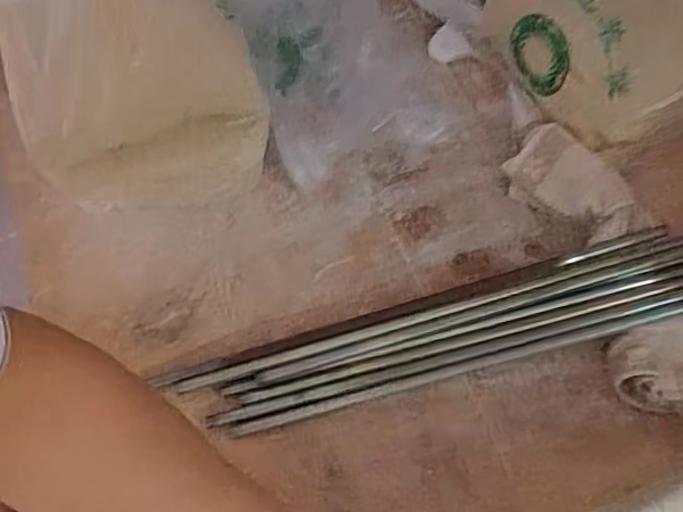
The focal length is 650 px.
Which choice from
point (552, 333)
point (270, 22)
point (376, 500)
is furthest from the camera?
point (270, 22)

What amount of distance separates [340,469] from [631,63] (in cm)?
48.7

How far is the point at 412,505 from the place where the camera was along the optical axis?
22.39 inches

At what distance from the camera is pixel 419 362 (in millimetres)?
619

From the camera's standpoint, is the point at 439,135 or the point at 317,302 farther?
the point at 439,135

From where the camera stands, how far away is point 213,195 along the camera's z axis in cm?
68.8

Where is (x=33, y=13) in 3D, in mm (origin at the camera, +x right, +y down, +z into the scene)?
(-322, -254, 679)

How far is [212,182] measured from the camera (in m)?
0.680

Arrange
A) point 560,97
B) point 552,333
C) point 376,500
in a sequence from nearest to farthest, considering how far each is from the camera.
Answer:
point 376,500 < point 552,333 < point 560,97

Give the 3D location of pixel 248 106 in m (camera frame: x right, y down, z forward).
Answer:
(-0.093, -0.150, 0.653)

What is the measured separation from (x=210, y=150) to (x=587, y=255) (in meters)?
0.400

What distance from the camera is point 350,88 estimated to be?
0.756m

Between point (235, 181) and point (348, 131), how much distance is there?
142 millimetres

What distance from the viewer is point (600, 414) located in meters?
0.626

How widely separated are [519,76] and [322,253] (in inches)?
12.92

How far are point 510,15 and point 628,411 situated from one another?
0.465 meters

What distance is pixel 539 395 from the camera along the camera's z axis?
624 millimetres

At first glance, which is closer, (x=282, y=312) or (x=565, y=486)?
(x=565, y=486)

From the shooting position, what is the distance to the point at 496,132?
76.2cm

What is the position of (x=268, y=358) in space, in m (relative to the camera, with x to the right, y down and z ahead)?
(-0.068, 0.096, 0.604)

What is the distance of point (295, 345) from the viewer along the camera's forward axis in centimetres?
61.0

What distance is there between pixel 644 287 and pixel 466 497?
0.282 metres

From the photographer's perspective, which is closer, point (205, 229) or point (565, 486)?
point (565, 486)
